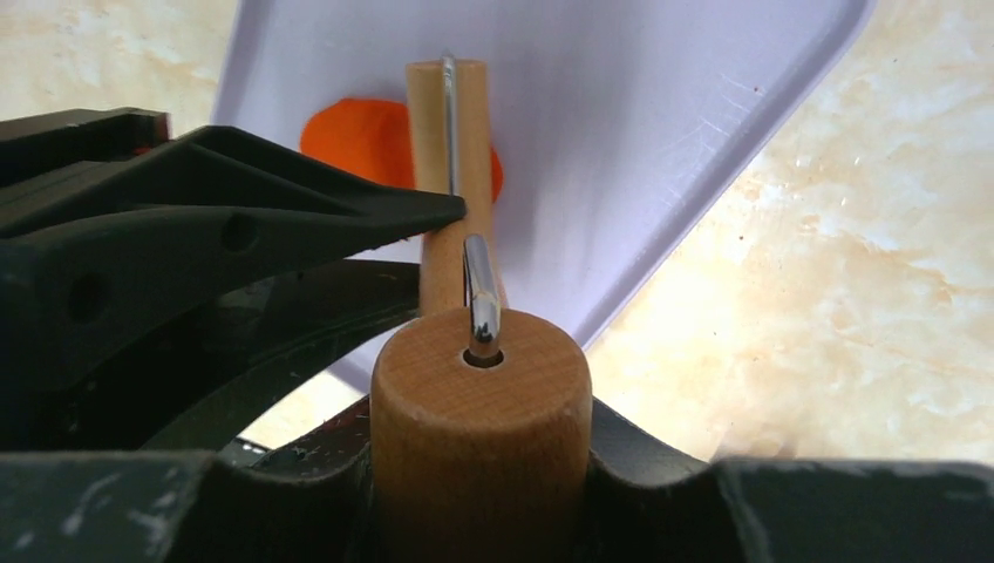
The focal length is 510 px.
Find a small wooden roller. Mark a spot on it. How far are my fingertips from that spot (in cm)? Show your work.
Where the fingertips would meet: pixel (483, 355), depth ≈ 14.9 cm
Small wooden roller: pixel (481, 399), depth ≈ 7.1 cm
Ahead = object depth - fingertip depth = 7.1 - 14.9 = -7.8 cm
Right of the fingertips ≈ 0.2 cm
Down from the fingertips ≈ -0.4 cm
Distance = √(ahead² + right² + down²) = √((-7.8)² + 0.2² + (-0.4)²) = 7.8 cm
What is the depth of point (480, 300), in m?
0.087
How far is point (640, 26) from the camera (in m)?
0.200
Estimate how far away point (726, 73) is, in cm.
19.9
